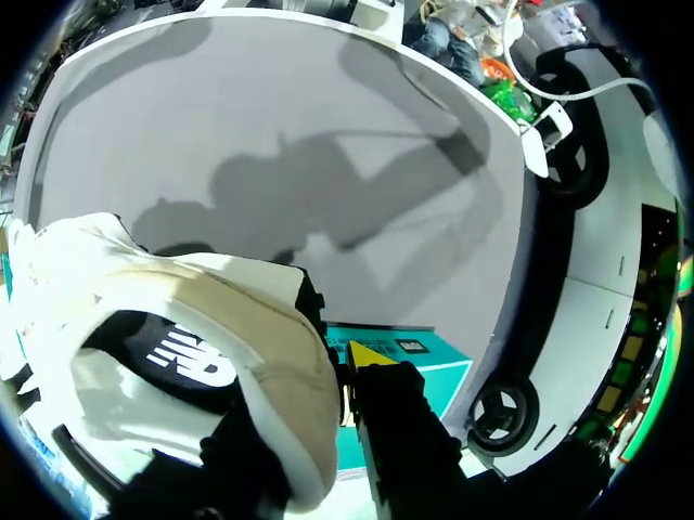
**Question:** The surface at column 444, row 260 — depth? No need to be exact.
**Answer:** Somewhere near 456 mm.

**Question:** The surface at column 416, row 336 — depth? No need to be exact.
**Answer:** Somewhere near 429 mm.

**Question:** The surface at column 311, row 213 — depth? No need to be exact.
**Answer:** Somewhere near 369 mm.

**Question:** The surface at column 334, row 255 — depth? No need to be exact.
**Answer:** Somewhere near 391 mm.

**Question:** The surface at column 446, row 224 — depth? No need to be exact.
**Answer:** Somewhere near 444 mm.

